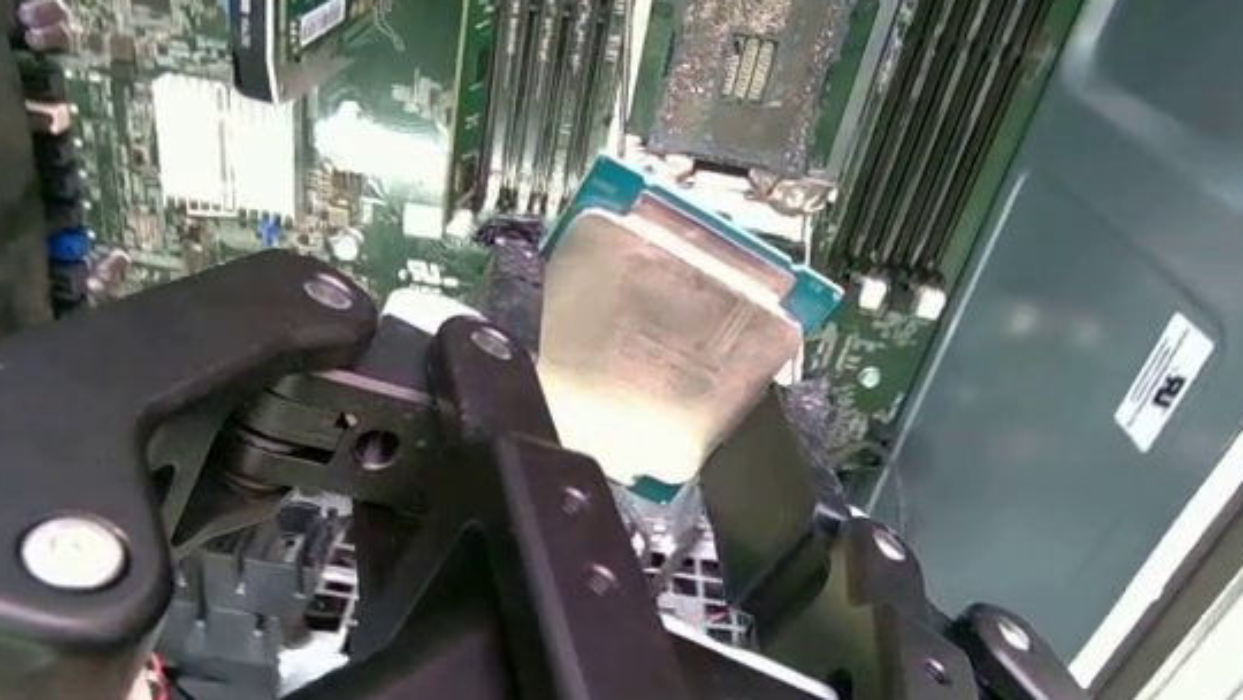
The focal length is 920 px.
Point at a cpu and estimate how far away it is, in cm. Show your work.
Position in the image: (668, 339)
Edges: (544, 267), (754, 400)
Span in pixels = √((754 − 544)² + (400 − 267)²) = 249 px
True span ≈ 4.1 cm
Depth = focal length × true span / span in pixels = 920 × 4.1 / 249 = 15.1 cm
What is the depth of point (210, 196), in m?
0.30
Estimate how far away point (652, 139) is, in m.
0.29
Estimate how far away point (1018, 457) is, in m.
0.27
